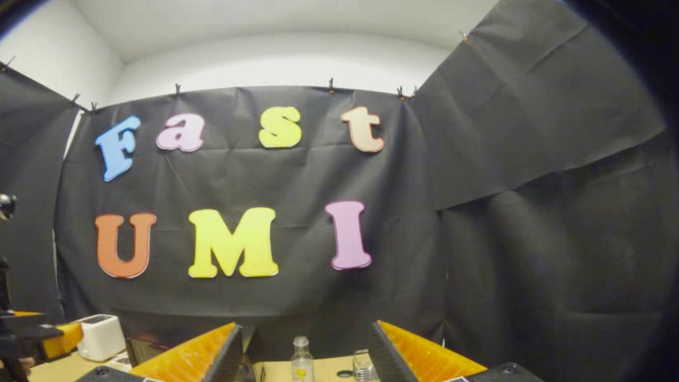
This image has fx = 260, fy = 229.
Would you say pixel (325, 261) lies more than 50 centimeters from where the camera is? yes
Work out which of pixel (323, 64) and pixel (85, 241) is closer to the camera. pixel (85, 241)
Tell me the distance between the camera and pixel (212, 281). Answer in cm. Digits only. 83.2
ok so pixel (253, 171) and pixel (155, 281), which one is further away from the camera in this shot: pixel (253, 171)
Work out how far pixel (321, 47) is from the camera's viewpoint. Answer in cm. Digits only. 196.1
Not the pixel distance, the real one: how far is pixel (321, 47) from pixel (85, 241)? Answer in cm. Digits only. 234.5
